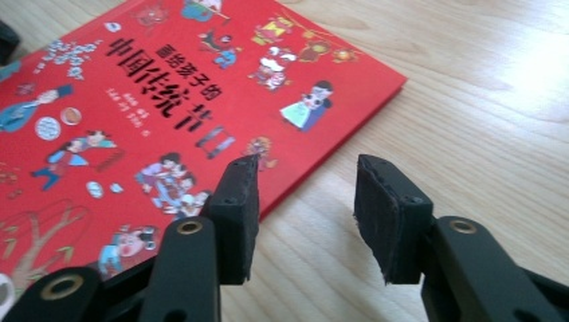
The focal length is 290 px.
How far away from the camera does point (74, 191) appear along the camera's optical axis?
0.427ft

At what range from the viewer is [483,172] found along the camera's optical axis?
12.7 centimetres

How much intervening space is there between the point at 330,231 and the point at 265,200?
0.097ft

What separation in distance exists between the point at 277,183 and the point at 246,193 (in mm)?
50

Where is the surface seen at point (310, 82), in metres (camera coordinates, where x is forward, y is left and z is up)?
(0.151, -0.014, 0.040)

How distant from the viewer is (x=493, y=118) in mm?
139

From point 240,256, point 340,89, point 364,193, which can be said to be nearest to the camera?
point 240,256

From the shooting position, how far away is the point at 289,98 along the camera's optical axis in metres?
0.145

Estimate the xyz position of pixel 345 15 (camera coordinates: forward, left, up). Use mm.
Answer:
(183, -39, 91)

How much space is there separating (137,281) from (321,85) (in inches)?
4.74

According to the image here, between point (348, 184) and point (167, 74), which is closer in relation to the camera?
point (348, 184)

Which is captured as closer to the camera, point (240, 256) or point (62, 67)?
point (240, 256)

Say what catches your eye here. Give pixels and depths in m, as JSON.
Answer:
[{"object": "book", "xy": [134, 114], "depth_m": 0.149}, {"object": "tabletop", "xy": [483, 101], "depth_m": 0.144}]

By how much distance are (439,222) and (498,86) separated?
121mm

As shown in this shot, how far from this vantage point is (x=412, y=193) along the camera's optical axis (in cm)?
7.2

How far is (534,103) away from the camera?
14.1 cm

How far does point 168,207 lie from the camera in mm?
112

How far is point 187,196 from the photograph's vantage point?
0.111 meters
